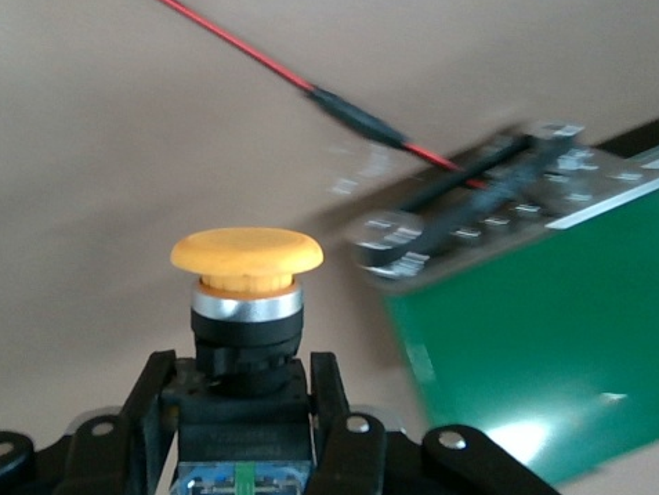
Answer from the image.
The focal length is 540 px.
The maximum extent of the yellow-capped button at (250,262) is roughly 3.9 centimeters.
